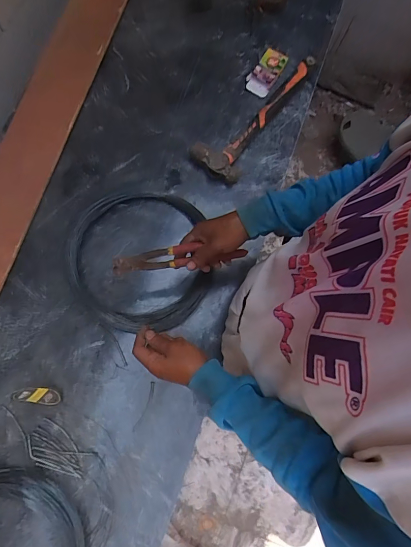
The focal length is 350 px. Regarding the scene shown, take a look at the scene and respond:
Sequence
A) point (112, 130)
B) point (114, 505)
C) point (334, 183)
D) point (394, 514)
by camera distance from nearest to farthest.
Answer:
point (394, 514) < point (334, 183) < point (114, 505) < point (112, 130)

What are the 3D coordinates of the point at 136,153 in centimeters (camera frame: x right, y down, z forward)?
(-15.0, -25.8, 77.2)

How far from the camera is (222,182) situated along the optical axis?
0.762m

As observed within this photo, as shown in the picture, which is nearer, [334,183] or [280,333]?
[280,333]

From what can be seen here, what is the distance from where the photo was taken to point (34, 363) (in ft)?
2.117

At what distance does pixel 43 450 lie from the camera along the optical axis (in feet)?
1.976

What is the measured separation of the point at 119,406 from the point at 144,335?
0.663ft

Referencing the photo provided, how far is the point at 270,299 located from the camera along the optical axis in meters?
0.437

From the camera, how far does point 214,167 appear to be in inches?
29.17

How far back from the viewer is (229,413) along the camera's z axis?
44.8 cm

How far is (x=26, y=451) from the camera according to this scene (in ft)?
1.964

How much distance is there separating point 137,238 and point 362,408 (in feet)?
1.819

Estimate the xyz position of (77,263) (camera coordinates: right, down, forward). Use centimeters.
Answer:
(-25.5, -1.9, 69.0)

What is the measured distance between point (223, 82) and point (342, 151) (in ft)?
3.571

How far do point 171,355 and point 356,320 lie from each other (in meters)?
0.280

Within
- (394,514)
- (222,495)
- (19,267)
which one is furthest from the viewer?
(222,495)

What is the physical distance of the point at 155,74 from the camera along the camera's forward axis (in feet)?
2.674

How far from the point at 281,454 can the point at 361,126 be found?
1.684 metres

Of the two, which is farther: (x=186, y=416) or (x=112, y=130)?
(x=112, y=130)

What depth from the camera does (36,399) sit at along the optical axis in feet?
1.944

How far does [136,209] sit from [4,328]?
35.0 cm

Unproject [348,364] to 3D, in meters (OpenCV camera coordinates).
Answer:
(0.109, 0.071, 0.274)

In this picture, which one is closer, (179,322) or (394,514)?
(394,514)
